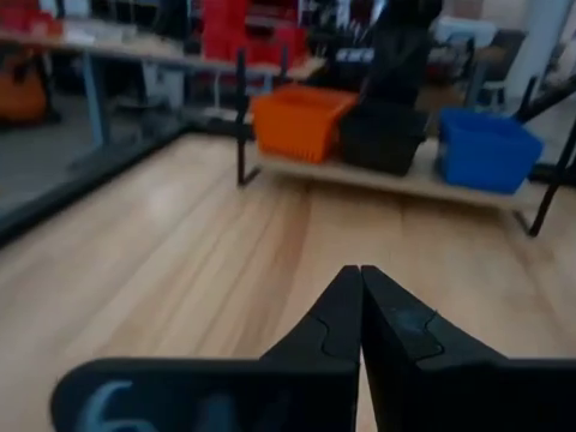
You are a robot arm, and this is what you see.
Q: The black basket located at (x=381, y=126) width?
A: 0.102 m
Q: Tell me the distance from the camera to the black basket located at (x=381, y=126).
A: 0.508 m
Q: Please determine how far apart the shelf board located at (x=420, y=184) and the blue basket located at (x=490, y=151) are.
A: 0.094 m
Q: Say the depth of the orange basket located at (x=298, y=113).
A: 0.490 m
